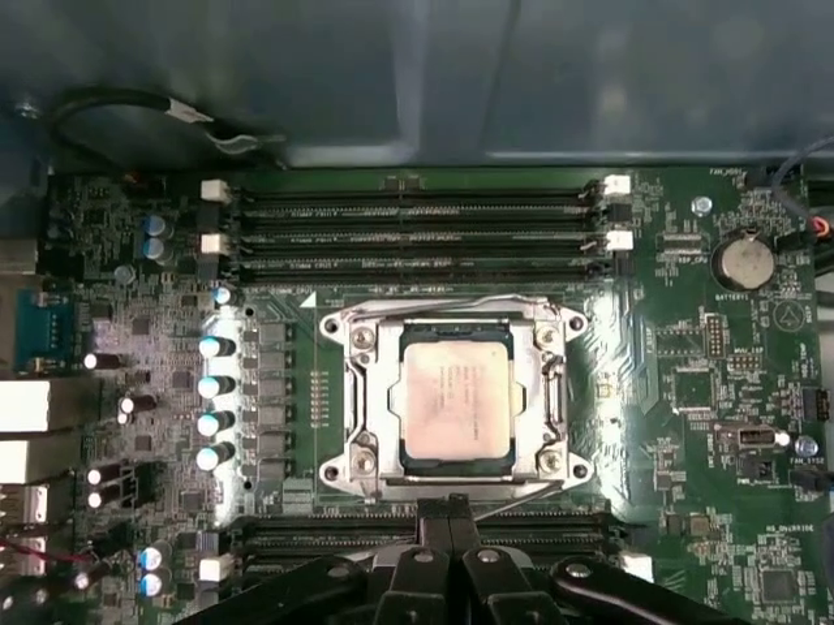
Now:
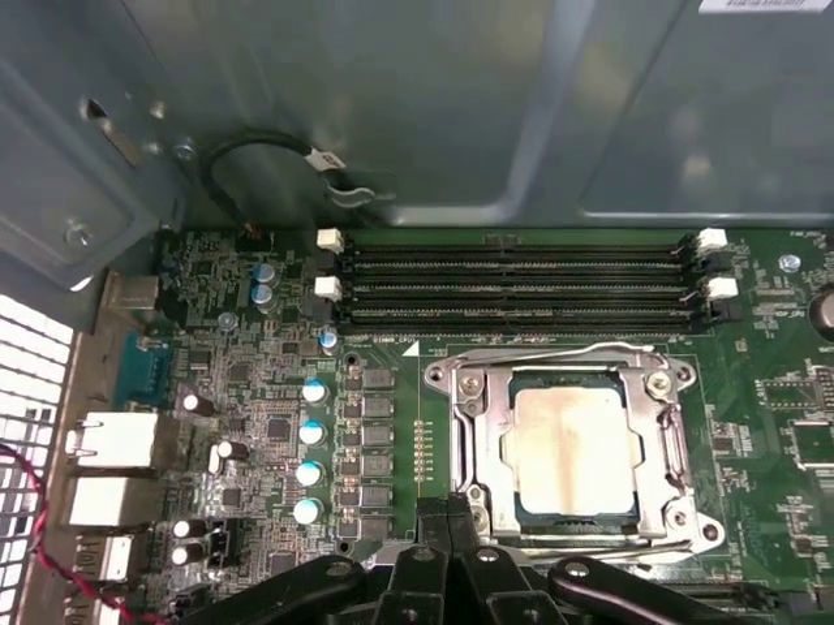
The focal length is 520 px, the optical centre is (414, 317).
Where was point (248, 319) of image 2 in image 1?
[145, 271]
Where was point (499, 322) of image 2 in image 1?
[395, 273]
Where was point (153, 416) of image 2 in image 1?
[45, 383]
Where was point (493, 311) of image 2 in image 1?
[390, 261]
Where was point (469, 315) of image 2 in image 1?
[366, 266]
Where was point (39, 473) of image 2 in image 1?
out of view
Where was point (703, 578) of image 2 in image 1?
[569, 509]
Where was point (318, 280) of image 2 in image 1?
[204, 238]
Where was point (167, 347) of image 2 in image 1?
[67, 301]
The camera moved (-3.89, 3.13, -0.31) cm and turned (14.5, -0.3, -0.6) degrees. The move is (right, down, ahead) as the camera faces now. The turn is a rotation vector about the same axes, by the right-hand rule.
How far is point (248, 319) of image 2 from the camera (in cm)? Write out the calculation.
Same point in image 1: (145, 271)
Lens distortion: small
With the camera's turn undone = (145, 271) rotated by (-14.5, 0.3, 0.6) degrees = (146, 401)
Shift in x = 146 - 248 = -102 px
Pixels from centre = 146 - 414 = -268 px
Depth = (focal length · move right - pixels from centre · move ahead) / shift = (520 · (-3.89) - (-268) · (-0.31)) / (-102) = (-2022.8 - 83.08) / (-102) = -2105.88 / (-102) = 20.6 cm
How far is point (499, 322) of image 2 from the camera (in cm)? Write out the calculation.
Same point in image 1: (395, 273)
Lens distortion: small
With the camera's turn undone = (395, 273) rotated by (-14.5, 0.3, 0.6) degrees = (397, 405)
Shift in x = 397 - 499 = -102 px
Pixels from centre = 397 - 414 = -17 px
Depth = (focal length · move right - pixels from centre · move ahead) / shift = (520 · (-3.89) - (-17) · (-0.31)) / (-102) = (-2022.8 - 5.27) / (-102) = -2028.07 / (-102) = 19.9 cm
